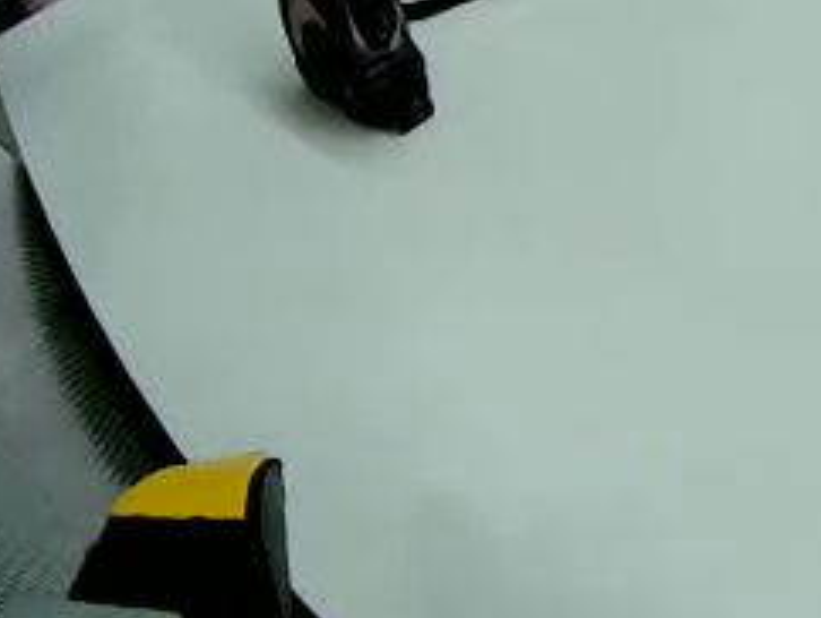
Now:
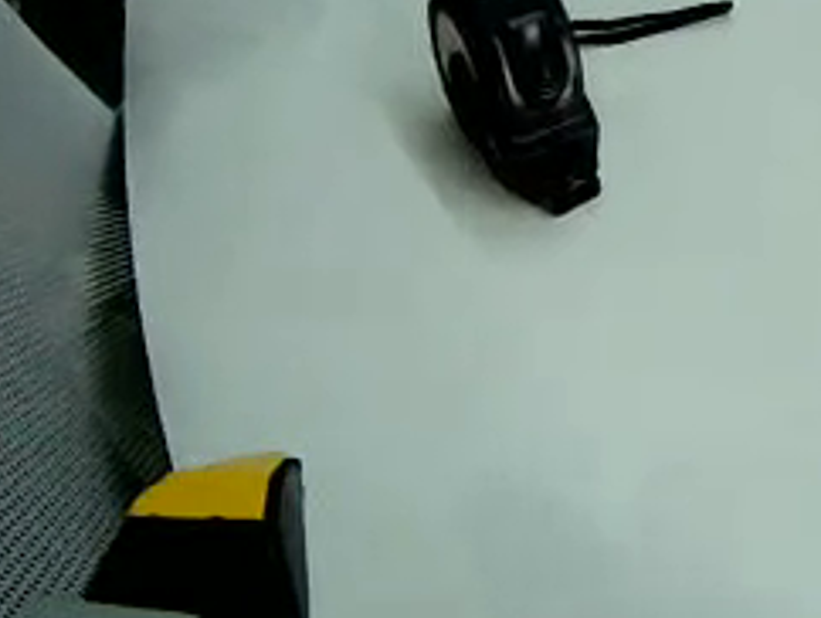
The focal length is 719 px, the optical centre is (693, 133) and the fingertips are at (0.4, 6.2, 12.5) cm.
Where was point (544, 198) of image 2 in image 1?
[391, 123]
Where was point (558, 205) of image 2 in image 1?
[403, 126]
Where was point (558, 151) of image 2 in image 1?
[397, 79]
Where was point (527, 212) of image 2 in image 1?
[377, 136]
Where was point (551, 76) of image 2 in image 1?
[387, 23]
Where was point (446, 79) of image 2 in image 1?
[297, 50]
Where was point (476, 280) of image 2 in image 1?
[341, 199]
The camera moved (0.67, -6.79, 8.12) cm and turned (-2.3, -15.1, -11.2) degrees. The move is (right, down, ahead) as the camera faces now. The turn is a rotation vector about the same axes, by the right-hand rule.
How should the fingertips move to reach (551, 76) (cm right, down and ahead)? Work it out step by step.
In image 1: (387, 23)
Lens distortion: too large to triangulate
Estimated depth ≈ 27.1 cm
Right of the camera ≈ -5.5 cm
Down from the camera ≈ -2.2 cm
From the fingertips = (right, down, depth) - fingertips = (-5.5, -2.2, 27.1) - (0.4, 6.2, 12.5) = (-5.9, -8.4, 14.6) cm
Between the fingers? no
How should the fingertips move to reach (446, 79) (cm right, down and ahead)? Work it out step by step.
In image 1: (297, 50)
Lens distortion: too large to triangulate
Estimated depth ≈ 31.6 cm
Right of the camera ≈ -11.4 cm
Down from the camera ≈ -2.5 cm
From the fingertips = (right, down, depth) - fingertips = (-11.4, -2.5, 31.6) - (0.4, 6.2, 12.5) = (-11.8, -8.7, 19.1) cm
Between the fingers? no
